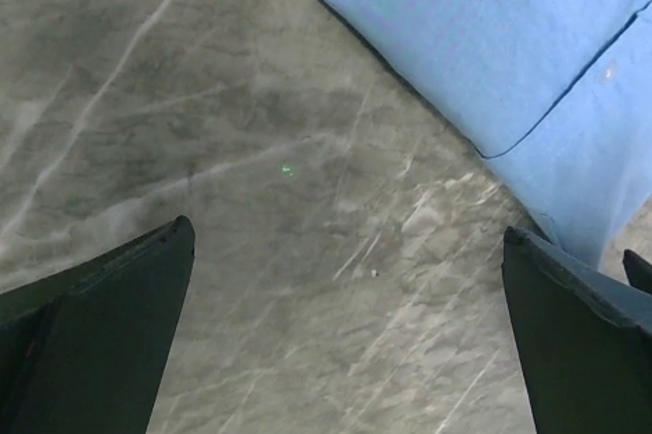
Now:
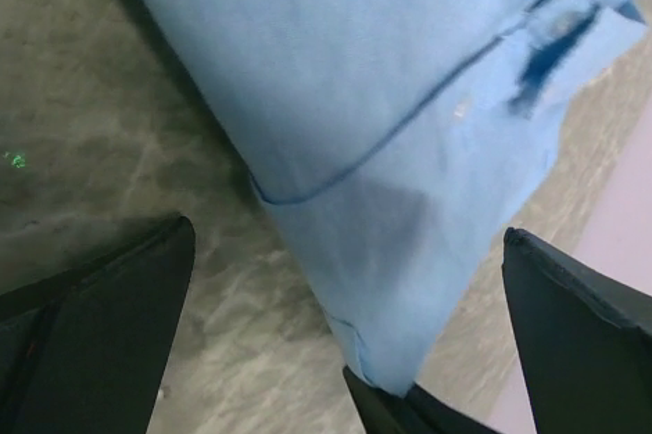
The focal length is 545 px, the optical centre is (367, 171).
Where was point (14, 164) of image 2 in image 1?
[300, 102]
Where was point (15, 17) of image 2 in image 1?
[304, 21]
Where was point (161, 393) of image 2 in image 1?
[375, 271]
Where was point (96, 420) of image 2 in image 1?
on the gripper
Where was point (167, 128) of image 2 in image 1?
[377, 84]
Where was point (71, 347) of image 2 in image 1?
on the gripper
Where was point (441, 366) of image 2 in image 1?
hidden
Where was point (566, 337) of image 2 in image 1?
on the gripper
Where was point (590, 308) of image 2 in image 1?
on the gripper
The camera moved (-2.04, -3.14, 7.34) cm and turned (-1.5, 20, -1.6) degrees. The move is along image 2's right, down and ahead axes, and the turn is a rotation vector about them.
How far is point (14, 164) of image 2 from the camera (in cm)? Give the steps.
Same point in image 1: (300, 102)
Lens distortion: small
With the camera's turn undone = (300, 102) rotated by (1.5, -20, 1.6) degrees = (91, 74)
Disparity in y = 74 - 164 = -90 px
Pixels from centre = 74 - 171 = -97 px
Depth = (focal length × move down - pixels from centre × move ahead) / disparity = (545 × (-3.14) - (-97) × 7.34) / (-90) = (-1711.3 - (-711.98)) / (-90) = -999.32 / (-90) = 11.1 cm
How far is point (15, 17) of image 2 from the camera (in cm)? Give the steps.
Same point in image 1: (304, 21)
Lens distortion: small
With the camera's turn undone = (304, 21) rotated by (1.5, -20, 1.6) degrees = (98, -17)
Disparity in x = 98 - 15 = 83 px
Pixels from centre = 98 - 367 = -269 px
Depth = (focal length × move right - pixels from centre × move ahead) / disparity = (545 × (-2.04) - (-269) × 7.34) / 83 = (-1111.8 - (-1974.46)) / 83 = 862.66 / 83 = 10.4 cm
